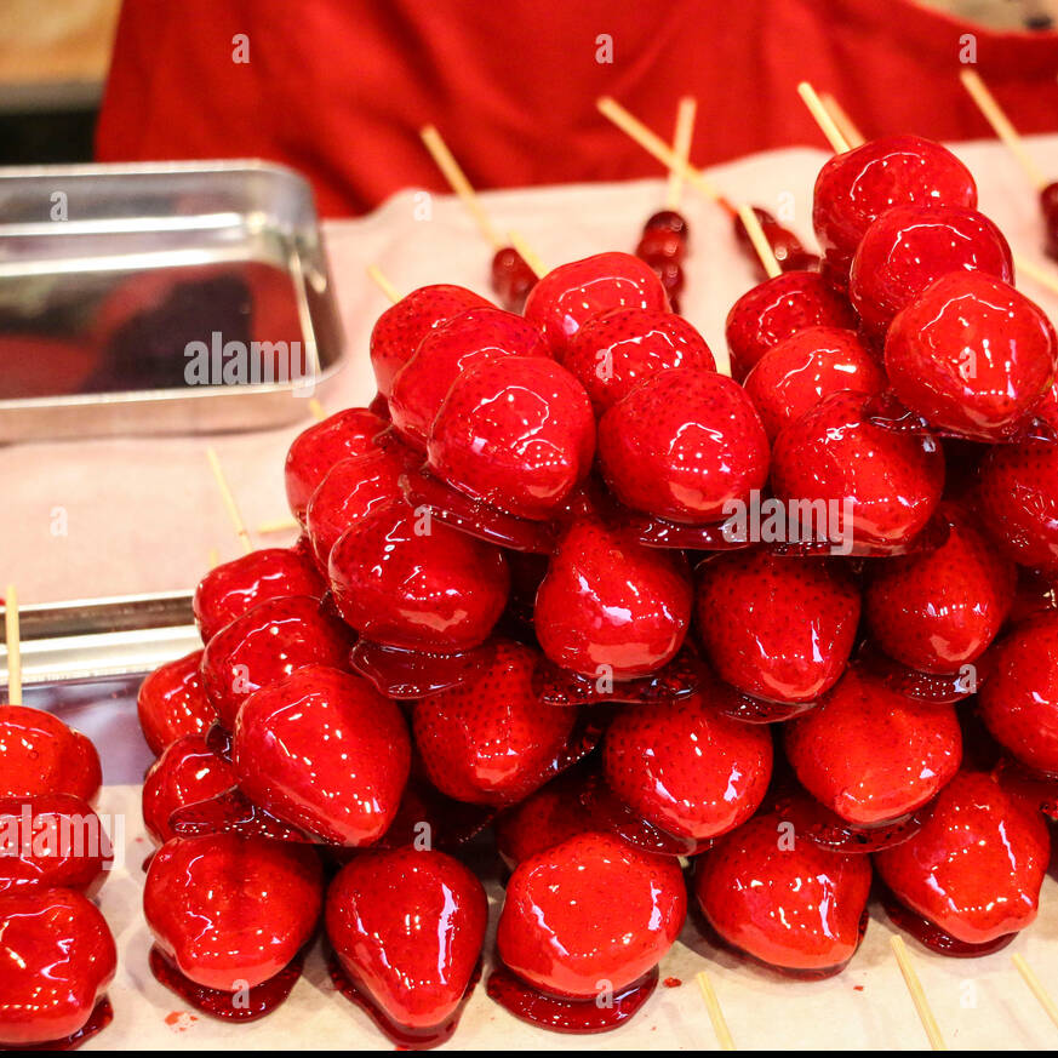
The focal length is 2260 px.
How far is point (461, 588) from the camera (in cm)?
42.5
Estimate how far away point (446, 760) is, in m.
0.45
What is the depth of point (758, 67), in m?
0.80
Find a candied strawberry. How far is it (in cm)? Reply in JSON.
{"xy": [783, 896], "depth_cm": 45.8}
